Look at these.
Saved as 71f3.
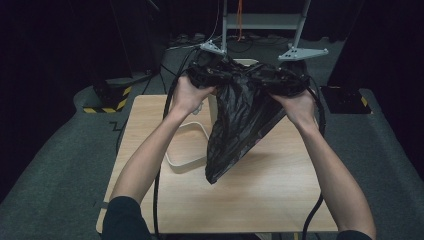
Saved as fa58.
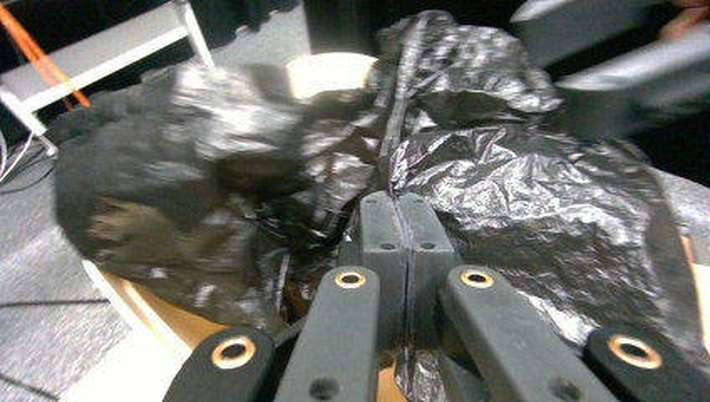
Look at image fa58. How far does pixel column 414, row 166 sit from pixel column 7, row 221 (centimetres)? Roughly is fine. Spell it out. one hundred seventy-seven centimetres
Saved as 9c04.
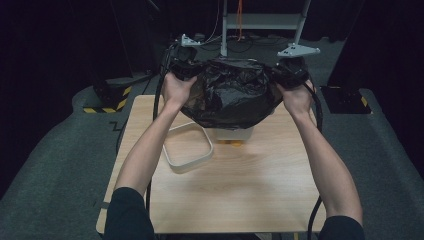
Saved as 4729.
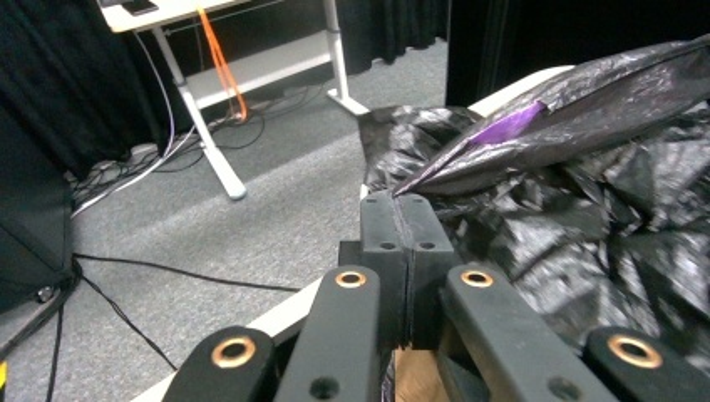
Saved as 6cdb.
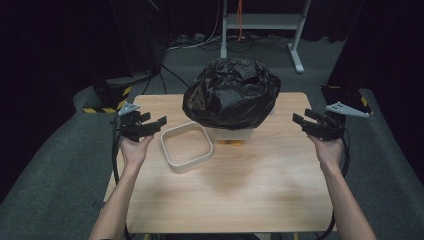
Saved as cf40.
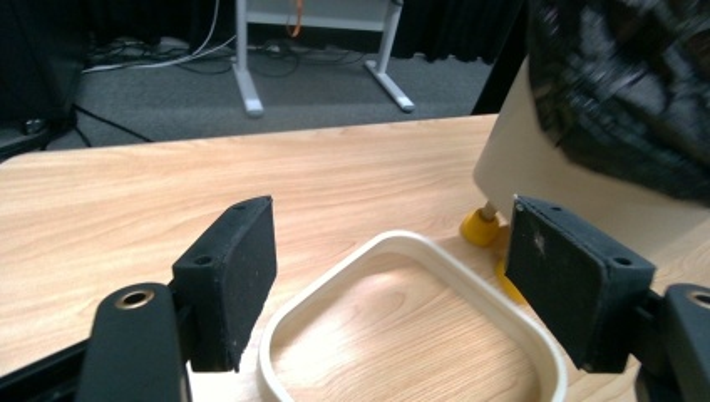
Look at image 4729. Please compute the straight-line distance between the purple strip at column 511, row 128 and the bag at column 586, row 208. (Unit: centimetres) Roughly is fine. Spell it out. five centimetres
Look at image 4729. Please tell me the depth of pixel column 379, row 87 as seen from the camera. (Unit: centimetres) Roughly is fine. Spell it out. two hundred seven centimetres
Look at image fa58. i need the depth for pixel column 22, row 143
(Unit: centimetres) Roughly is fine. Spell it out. one hundred forty-nine centimetres
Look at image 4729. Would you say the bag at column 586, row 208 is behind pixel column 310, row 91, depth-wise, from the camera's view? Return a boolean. false
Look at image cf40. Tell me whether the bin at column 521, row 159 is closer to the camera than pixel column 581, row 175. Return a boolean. false
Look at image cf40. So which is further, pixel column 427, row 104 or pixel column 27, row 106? pixel column 427, row 104
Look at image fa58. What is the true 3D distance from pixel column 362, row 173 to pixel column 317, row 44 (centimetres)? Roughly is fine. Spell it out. one hundred forty-three centimetres
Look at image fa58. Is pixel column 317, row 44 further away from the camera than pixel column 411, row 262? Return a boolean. true
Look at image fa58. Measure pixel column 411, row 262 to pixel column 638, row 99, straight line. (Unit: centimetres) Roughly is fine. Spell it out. eight centimetres
